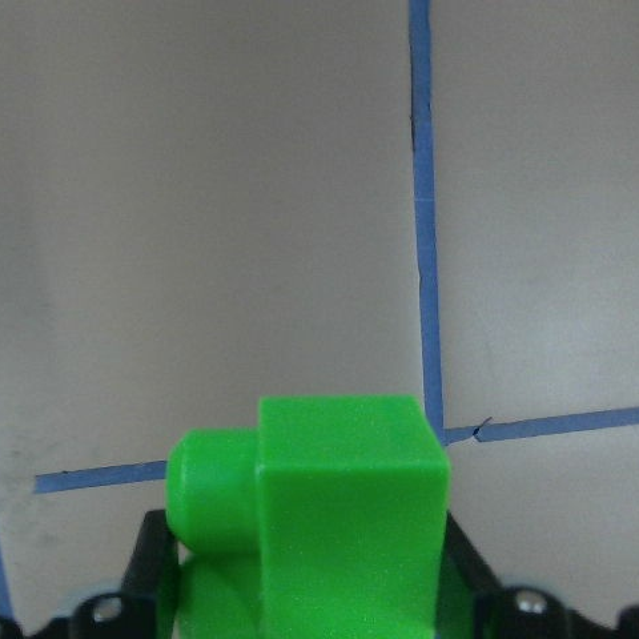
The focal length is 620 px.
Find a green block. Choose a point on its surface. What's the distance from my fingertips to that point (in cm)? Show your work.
Where the fingertips would meet: pixel (297, 542), depth ≈ 16.0 cm
Green block: pixel (312, 513), depth ≈ 12.4 cm
Forward = object depth − fingertip depth = 12.4 − 16.0 = -3.6 cm
Right of the fingertips ≈ 0.0 cm
Down from the fingertips ≈ -1.9 cm
Straight-line distance = √(forward² + right² + down²) = √((-3.6)² + 0.0² + (-1.9)²) = 4.1 cm
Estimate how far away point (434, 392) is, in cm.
32.5
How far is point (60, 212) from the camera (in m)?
0.288
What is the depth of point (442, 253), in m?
0.310
